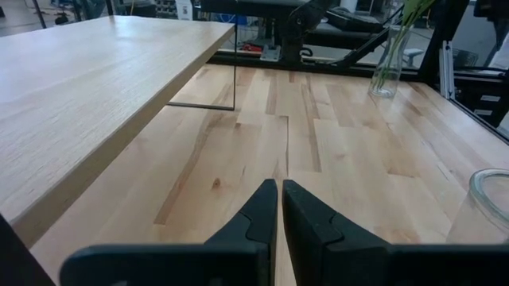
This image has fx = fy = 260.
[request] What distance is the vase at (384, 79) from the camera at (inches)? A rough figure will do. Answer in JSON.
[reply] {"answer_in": 22}
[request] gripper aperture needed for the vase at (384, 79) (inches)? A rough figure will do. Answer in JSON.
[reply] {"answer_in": 2}
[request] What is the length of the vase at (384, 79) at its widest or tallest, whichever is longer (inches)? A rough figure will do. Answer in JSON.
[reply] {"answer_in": 6}
